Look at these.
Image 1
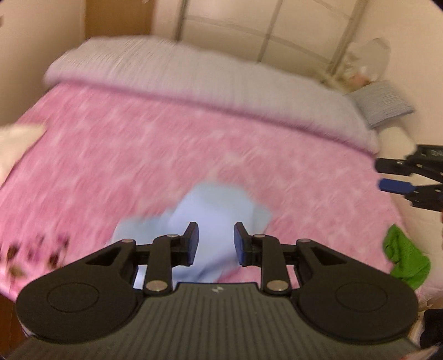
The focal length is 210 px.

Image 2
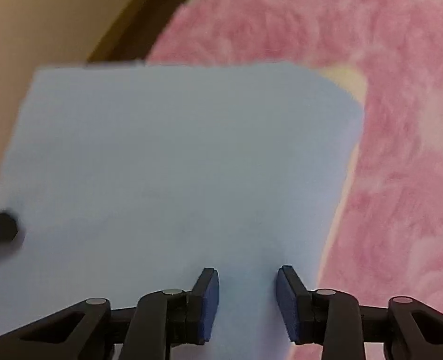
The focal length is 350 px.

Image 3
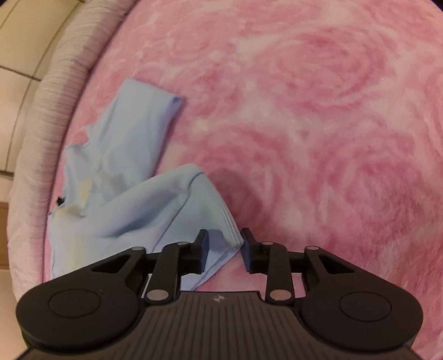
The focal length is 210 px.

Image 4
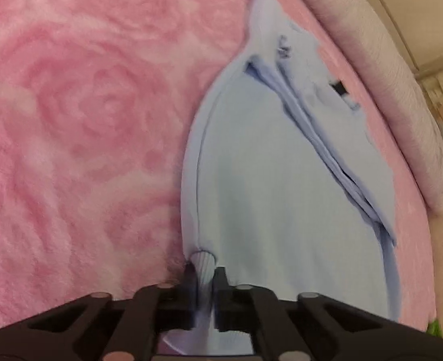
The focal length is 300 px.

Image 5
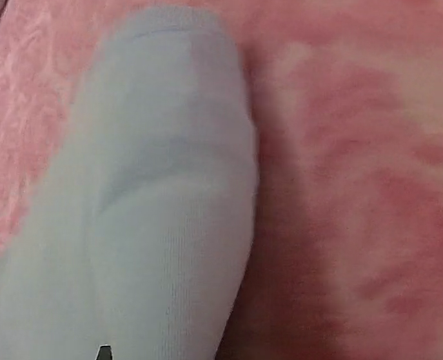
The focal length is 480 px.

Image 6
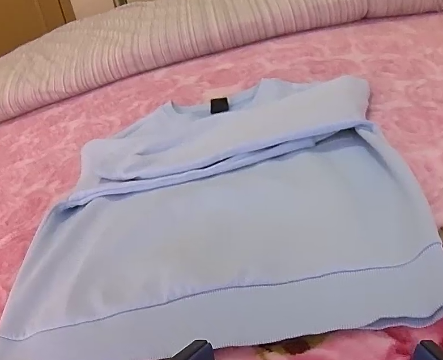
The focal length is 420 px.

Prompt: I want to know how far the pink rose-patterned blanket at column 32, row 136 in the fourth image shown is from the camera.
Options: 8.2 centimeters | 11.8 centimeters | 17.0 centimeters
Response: 11.8 centimeters

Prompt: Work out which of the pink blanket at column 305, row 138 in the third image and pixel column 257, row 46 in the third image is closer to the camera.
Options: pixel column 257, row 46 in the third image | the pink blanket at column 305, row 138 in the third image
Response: the pink blanket at column 305, row 138 in the third image

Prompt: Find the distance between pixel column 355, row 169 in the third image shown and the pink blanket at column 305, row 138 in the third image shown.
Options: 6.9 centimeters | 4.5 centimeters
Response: 4.5 centimeters

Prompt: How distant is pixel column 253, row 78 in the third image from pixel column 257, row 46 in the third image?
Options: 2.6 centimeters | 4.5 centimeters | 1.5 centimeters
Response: 4.5 centimeters

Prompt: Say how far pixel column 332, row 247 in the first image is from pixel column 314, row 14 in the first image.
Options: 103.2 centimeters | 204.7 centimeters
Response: 204.7 centimeters

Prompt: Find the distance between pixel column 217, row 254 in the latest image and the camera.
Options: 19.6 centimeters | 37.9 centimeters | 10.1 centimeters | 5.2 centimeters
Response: 37.9 centimeters

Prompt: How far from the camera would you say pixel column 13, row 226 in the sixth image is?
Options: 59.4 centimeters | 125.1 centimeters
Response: 59.4 centimeters

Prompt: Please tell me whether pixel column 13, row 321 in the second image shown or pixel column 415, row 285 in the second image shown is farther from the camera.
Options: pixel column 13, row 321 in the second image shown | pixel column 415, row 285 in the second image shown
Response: pixel column 415, row 285 in the second image shown

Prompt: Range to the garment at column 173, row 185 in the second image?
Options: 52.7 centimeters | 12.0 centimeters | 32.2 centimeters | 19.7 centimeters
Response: 19.7 centimeters

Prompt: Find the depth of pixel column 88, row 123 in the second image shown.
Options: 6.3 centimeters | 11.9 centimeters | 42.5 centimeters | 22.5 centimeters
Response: 22.5 centimeters

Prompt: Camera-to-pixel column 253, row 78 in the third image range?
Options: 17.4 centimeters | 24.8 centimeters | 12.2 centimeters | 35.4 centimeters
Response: 17.4 centimeters

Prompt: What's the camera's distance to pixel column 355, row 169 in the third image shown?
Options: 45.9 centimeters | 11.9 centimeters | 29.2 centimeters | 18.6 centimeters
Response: 11.9 centimeters

